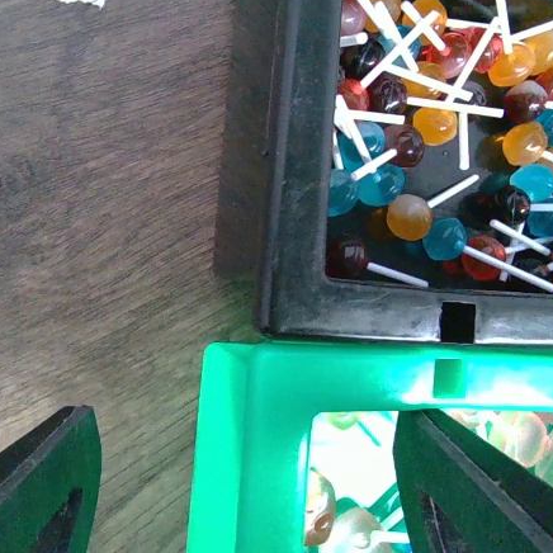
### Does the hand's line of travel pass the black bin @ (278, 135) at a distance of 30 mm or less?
No.

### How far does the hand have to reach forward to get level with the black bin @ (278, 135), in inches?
The black bin @ (278, 135): 0.9 in.

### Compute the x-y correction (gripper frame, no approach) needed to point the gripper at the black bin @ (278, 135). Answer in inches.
Shift 0.2 in right and 2.1 in up.

